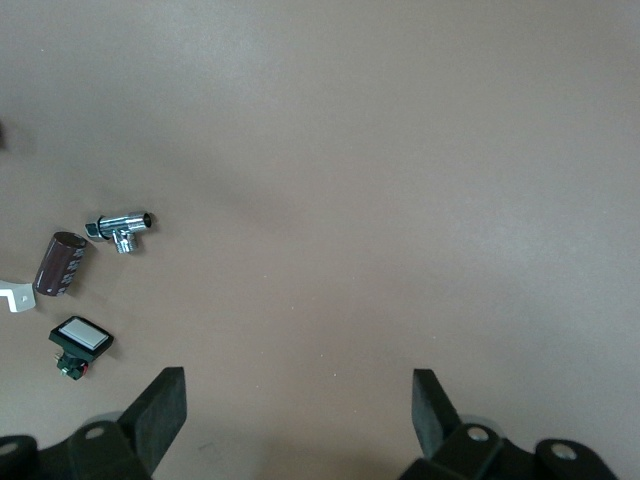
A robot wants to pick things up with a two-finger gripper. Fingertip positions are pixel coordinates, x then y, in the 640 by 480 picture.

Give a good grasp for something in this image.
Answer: [[34, 247], [103, 270]]

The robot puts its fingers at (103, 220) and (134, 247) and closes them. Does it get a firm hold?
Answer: No

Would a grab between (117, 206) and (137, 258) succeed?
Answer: Yes

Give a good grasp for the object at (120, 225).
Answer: [[119, 204], [135, 260]]

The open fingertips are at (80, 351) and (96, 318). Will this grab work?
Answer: Yes

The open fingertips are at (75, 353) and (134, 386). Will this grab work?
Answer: No

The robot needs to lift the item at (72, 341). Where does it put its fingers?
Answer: [[77, 361], [100, 309]]

